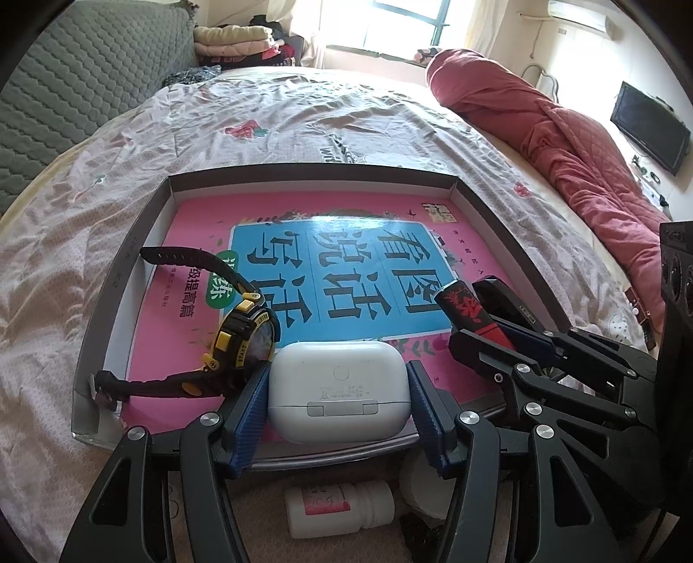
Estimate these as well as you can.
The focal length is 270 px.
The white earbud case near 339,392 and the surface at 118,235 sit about 23.7 centimetres from each other.
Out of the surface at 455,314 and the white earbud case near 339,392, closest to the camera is the white earbud case near 339,392.
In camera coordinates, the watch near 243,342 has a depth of 10.1 centimetres.
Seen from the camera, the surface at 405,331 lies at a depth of 15.9 centimetres.
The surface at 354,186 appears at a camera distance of 24.8 centimetres.
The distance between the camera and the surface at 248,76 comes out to 78.6 centimetres.
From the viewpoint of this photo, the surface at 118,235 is 17.6 centimetres away.
